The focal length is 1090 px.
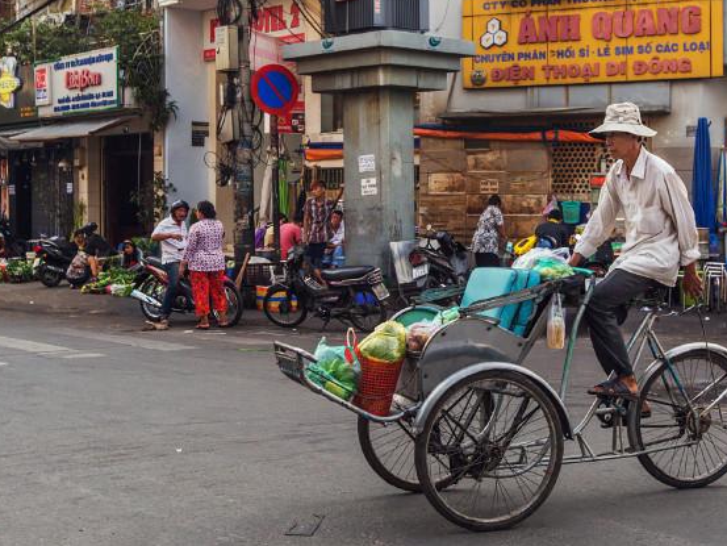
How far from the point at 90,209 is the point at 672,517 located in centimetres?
2351

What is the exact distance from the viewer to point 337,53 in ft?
51.5

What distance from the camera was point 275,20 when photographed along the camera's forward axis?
878 inches

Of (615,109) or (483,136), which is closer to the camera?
(615,109)

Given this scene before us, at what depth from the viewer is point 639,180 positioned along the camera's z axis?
18.6 ft

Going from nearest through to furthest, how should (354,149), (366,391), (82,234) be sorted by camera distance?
(366,391), (354,149), (82,234)

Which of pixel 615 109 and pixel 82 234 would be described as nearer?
pixel 615 109

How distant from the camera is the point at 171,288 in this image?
49.1 feet

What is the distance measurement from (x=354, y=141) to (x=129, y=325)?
4129mm

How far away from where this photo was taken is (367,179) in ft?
51.7

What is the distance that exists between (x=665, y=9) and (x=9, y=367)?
36.7 ft

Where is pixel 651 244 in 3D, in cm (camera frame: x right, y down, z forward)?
(150, -15, 563)

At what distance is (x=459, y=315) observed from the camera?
5.18 metres

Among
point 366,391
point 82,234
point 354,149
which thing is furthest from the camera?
point 82,234

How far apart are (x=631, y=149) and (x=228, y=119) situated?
11.2 meters

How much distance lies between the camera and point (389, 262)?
15574 millimetres

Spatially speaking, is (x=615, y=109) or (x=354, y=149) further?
(x=354, y=149)

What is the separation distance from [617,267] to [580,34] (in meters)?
12.5

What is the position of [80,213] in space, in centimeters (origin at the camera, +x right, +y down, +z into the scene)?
(-684, -144, 2692)

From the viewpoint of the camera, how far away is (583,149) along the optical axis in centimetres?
1790

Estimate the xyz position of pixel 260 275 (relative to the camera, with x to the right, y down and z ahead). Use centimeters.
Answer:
(-154, 4, 1659)

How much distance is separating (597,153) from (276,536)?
1379cm

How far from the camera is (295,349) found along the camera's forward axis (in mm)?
5256
